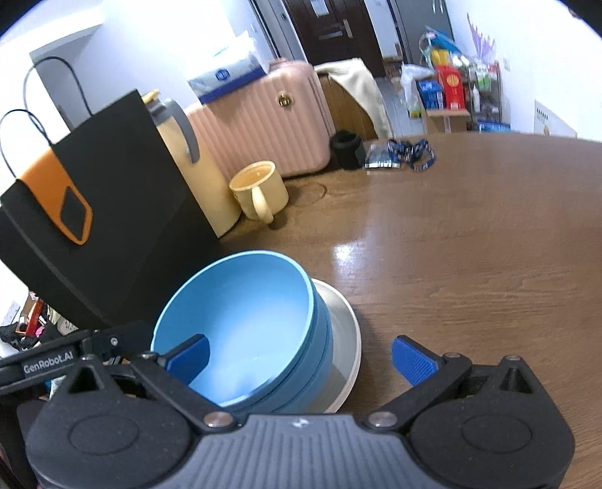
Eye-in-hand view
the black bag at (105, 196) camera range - 0.265 metres
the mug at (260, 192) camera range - 0.461 metres
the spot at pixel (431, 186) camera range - 0.431 metres
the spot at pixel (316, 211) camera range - 0.485 metres
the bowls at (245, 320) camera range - 0.276 metres
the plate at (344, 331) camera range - 0.272 metres
